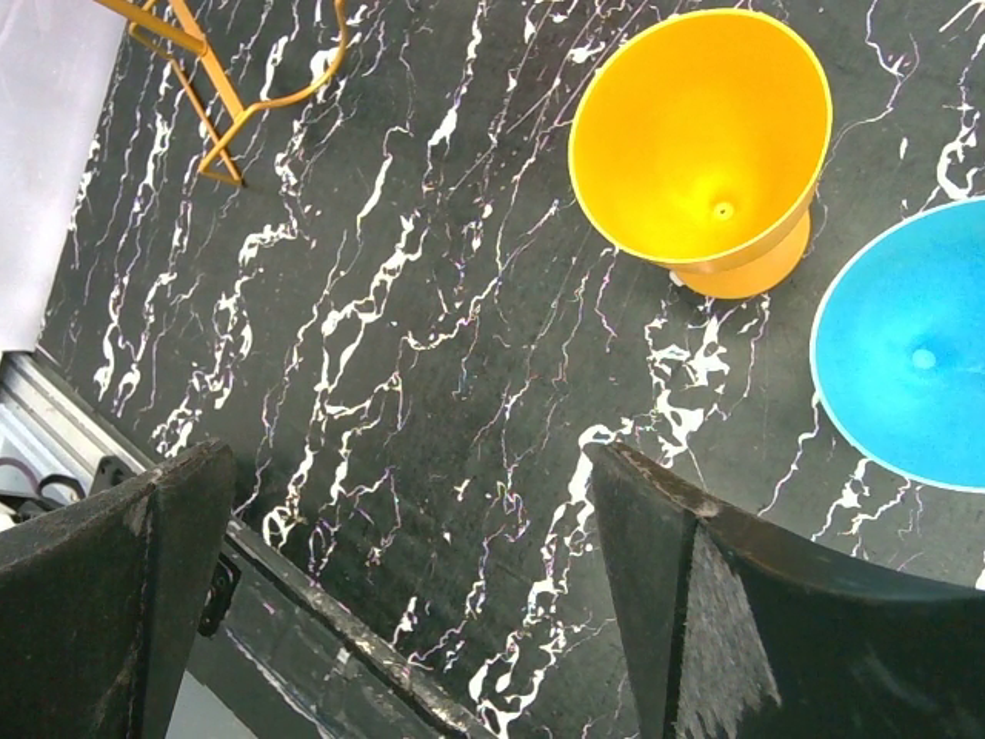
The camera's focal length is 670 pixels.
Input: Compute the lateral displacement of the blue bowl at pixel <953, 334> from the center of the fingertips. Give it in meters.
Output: Right 0.22 meters.
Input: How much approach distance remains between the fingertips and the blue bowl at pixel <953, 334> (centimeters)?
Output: 10 centimeters.
